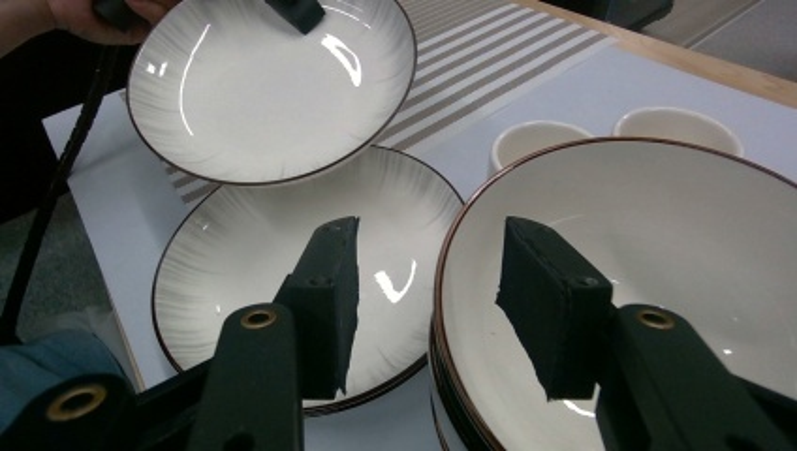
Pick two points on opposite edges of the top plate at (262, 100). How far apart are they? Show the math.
Actual size: about 16.9 cm
Edges: (128, 92), (406, 92)
Size in the image = 406 - 128 = 278 px
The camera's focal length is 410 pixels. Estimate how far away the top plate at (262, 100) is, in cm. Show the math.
Depth = focal length * actual size / size in the image = 410 * 16.9 / 278 = 24.9 cm
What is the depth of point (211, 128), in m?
0.258
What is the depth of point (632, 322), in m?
0.064
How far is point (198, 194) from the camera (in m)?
0.328
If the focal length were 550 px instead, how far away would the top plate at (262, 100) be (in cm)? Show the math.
Depth = focal length * actual size / size in the image = 550 * 16.9 / 278 = 33.4 cm
